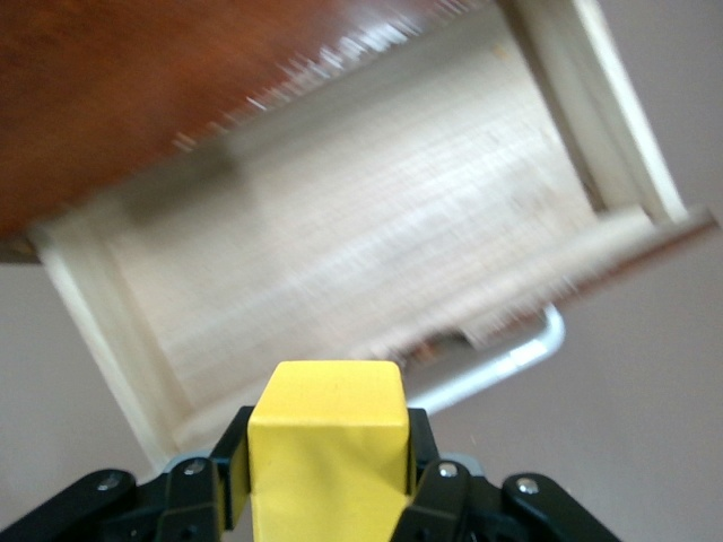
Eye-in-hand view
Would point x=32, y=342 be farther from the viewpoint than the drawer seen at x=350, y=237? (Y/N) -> Y
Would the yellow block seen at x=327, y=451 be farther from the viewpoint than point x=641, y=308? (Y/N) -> N
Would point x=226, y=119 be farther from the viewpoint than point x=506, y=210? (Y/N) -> N
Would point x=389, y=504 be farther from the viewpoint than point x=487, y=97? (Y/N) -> N
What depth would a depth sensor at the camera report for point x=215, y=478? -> 11.2 centimeters
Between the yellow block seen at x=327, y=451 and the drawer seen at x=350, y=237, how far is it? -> 17.3 centimeters
